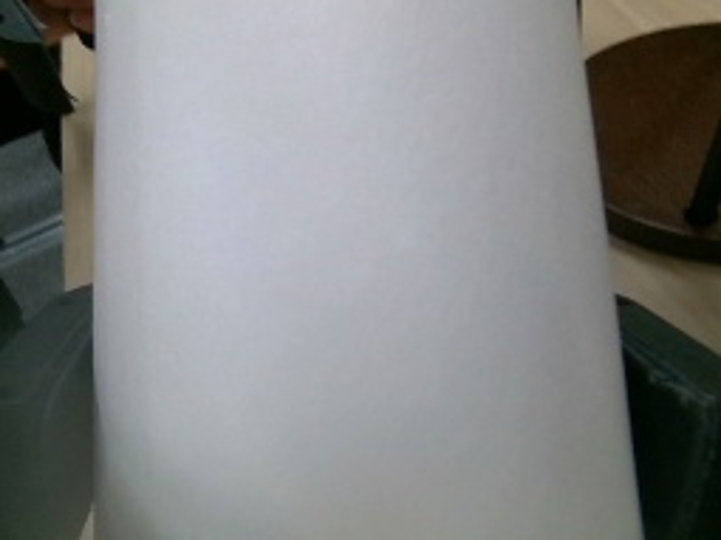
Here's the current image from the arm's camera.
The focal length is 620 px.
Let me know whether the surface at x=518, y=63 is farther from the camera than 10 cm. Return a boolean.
false
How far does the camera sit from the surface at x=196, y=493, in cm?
About 5 cm.
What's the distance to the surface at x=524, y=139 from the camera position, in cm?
6 cm.
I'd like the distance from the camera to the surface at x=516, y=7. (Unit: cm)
About 7 cm.
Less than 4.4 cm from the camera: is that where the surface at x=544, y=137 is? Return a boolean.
false
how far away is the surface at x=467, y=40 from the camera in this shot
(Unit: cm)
6 cm, roughly.
